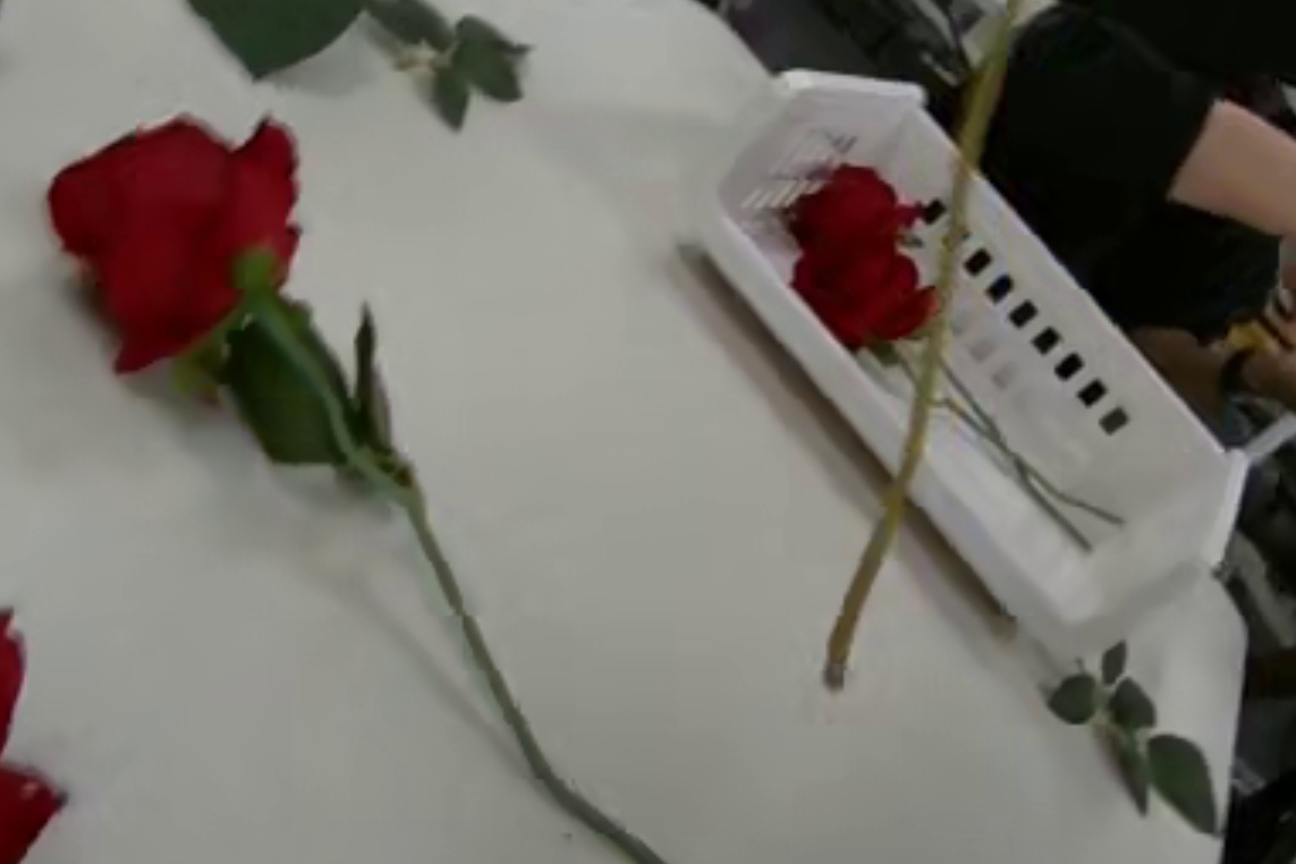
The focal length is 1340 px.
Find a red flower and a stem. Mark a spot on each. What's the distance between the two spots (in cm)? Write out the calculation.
Red flower: pixel (164, 236), depth ≈ 40.6 cm
Stem: pixel (267, 318), depth ≈ 43.9 cm
Gap in the image plane ≈ 3.1 cm
Depth gap = 43.9 - 40.6 = 3.3 cm
Straight-line distance = sqrt(gap in the image plane^2 + depth gap^2) = sqrt(3.1^2 + 3.3^2) = 4.5 cm
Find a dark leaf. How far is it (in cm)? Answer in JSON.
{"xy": [260, 15], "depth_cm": 60.6}
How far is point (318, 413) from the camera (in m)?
0.444
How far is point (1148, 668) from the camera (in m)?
0.866
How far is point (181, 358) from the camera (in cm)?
43.6
